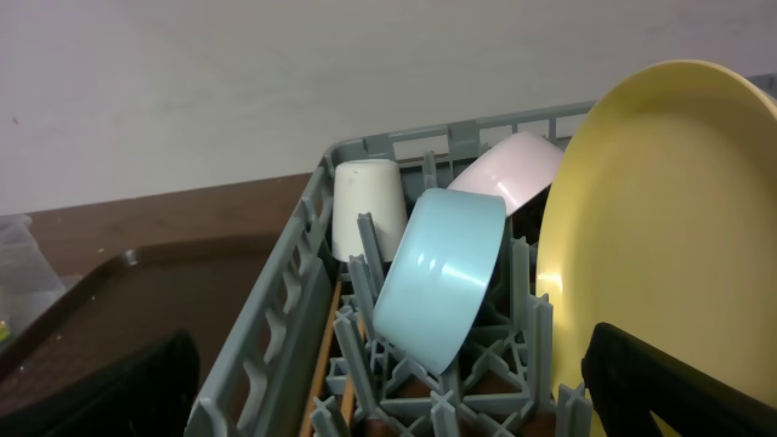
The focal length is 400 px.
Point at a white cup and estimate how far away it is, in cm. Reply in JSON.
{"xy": [368, 181], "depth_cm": 33.0}
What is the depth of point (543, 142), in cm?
30.8
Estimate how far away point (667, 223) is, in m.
0.187
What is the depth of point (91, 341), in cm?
37.9
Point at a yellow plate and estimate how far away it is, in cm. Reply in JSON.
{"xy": [657, 262], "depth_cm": 19.1}
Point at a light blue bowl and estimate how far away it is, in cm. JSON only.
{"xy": [430, 299], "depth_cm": 20.5}
